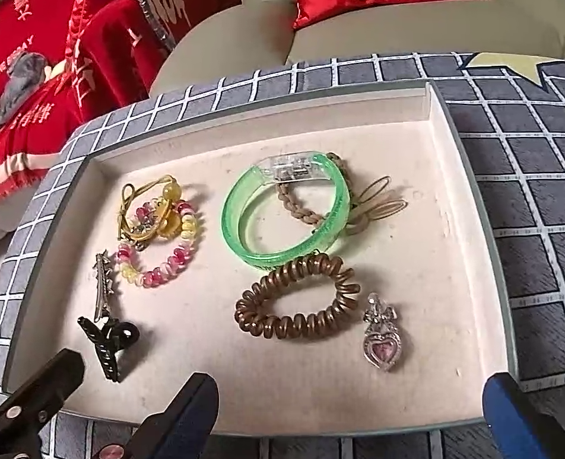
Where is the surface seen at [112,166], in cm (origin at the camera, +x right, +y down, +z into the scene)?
(-15.5, -6.0, 30.3)

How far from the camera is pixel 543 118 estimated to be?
0.724ft

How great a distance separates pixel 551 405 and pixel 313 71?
32.8 centimetres

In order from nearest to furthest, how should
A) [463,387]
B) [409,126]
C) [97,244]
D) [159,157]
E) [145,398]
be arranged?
1. [463,387]
2. [145,398]
3. [409,126]
4. [97,244]
5. [159,157]

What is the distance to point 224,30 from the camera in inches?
25.25

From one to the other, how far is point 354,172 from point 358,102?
0.179 ft

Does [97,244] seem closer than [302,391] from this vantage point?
No

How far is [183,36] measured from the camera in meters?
0.96

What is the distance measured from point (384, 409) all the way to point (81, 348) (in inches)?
7.67

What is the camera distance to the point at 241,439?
152mm

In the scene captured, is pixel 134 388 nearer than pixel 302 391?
No

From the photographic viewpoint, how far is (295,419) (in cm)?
14.9

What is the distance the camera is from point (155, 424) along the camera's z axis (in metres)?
0.08

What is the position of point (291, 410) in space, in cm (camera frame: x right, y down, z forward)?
(0.2, 8.2, 15.2)

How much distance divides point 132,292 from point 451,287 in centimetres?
19.0

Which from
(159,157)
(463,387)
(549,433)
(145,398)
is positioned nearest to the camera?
(549,433)

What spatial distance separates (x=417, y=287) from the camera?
0.17 metres

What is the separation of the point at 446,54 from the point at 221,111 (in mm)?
217

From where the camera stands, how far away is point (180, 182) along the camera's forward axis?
10.66 inches

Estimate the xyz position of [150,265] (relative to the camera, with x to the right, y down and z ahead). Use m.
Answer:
(-0.087, 0.021, 0.228)

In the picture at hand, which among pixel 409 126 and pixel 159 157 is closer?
pixel 409 126

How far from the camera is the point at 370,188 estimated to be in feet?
0.67

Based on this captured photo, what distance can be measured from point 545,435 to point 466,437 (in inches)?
2.99
